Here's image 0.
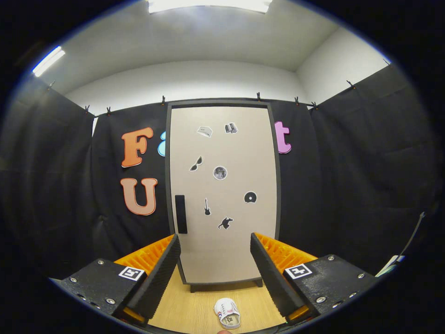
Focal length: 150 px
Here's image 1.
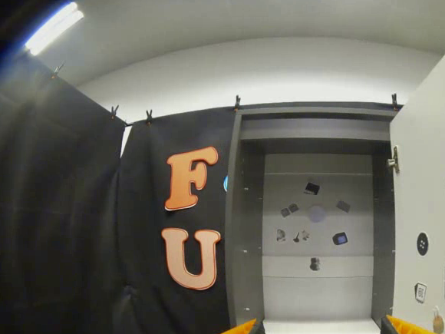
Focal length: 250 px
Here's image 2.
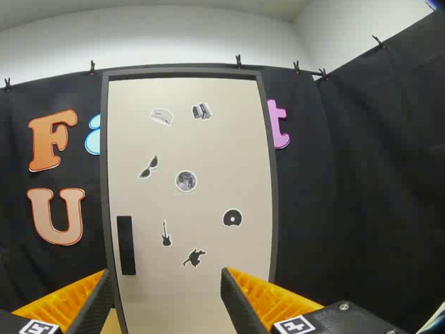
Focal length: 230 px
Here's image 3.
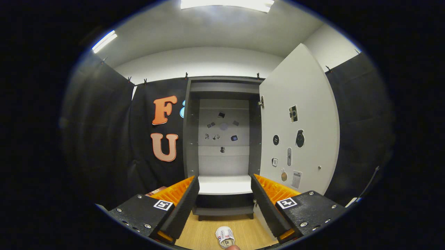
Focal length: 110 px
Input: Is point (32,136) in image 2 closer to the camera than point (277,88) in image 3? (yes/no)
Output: No.
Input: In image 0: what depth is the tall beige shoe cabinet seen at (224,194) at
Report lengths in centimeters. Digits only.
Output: 46.0
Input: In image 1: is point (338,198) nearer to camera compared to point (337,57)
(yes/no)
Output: Yes.
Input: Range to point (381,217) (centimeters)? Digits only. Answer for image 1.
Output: 53.9
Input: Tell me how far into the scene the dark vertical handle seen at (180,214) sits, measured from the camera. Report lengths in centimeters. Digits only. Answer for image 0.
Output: 42.3
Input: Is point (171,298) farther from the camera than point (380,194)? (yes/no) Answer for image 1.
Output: Yes.
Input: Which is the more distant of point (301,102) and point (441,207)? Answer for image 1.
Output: point (301,102)
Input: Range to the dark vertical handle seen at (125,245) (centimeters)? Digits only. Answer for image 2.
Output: 39.3
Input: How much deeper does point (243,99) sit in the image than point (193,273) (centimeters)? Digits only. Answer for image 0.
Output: 67.2
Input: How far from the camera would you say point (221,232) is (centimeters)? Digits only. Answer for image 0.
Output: 44.5
